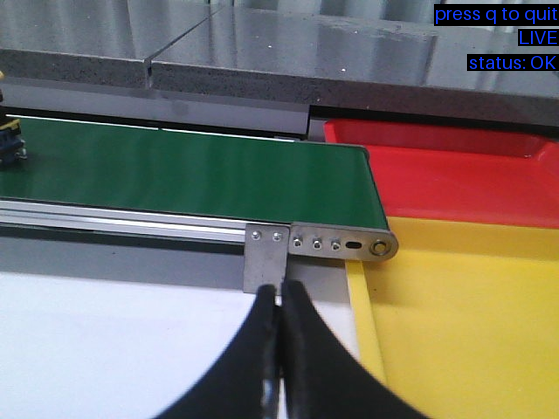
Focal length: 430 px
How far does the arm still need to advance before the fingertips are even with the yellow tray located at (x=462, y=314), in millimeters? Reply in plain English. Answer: The forward offset of the yellow tray located at (x=462, y=314) from the gripper's fingertips along the gripper's axis is 193 mm.
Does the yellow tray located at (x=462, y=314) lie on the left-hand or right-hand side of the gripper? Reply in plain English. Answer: To center on the yellow tray located at (x=462, y=314), the arm must translate right.
